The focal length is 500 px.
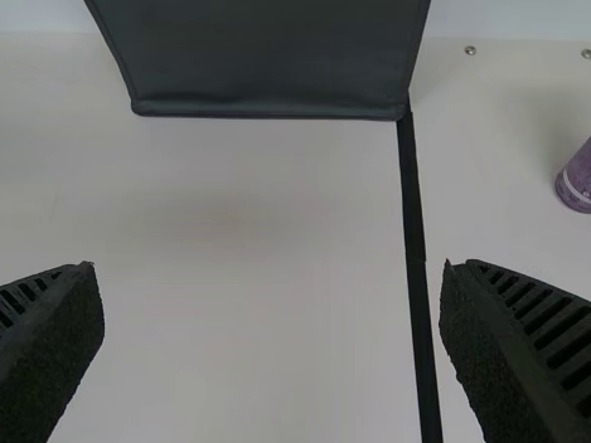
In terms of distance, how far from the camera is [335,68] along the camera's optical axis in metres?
0.491

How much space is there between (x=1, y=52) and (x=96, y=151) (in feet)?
0.647

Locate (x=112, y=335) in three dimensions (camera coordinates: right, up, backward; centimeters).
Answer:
(-16.1, -10.1, -43.5)

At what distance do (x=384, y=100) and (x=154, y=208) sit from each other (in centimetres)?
26.4

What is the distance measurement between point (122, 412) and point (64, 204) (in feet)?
0.709

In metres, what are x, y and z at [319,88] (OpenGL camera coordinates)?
(0.025, 0.137, -0.516)

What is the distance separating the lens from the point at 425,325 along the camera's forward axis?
1.432ft

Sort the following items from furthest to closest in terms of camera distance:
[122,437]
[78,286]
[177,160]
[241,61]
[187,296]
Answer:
[177,160], [241,61], [187,296], [122,437], [78,286]

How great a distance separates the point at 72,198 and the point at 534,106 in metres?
0.506

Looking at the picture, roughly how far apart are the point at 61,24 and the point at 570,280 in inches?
24.74

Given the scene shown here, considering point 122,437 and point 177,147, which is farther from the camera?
point 177,147

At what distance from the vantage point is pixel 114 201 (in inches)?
19.63

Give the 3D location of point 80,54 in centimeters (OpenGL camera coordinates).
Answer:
(-25.2, 19.5, -59.1)

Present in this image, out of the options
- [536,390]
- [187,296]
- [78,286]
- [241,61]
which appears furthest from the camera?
[241,61]

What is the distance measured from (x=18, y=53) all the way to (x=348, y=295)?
480mm

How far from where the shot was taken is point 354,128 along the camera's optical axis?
0.538 metres

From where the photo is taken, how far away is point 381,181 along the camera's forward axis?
1.663 ft

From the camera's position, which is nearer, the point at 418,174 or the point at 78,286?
the point at 78,286

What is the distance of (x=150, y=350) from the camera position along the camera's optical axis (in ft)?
1.408

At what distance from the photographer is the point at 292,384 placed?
0.414 m

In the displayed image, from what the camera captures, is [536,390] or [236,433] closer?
[536,390]

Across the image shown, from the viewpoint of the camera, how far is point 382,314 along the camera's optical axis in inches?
17.40

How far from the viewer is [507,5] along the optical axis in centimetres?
56.2
